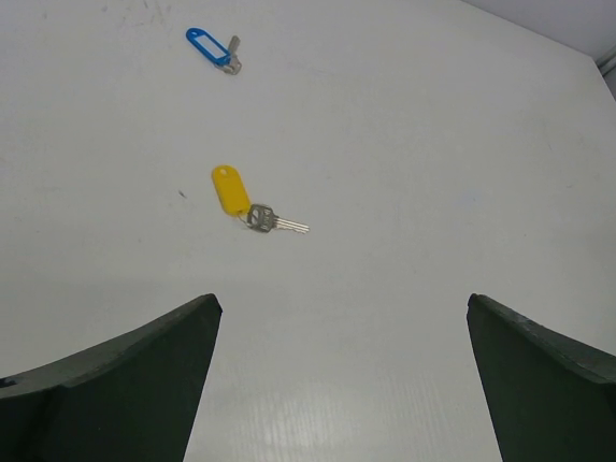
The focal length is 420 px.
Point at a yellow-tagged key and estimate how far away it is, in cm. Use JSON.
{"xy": [228, 183], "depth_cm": 34.2}
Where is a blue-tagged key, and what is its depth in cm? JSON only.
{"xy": [220, 56], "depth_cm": 39.2}
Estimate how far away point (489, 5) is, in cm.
71.6
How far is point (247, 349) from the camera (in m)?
0.30
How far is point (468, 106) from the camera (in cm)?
56.1
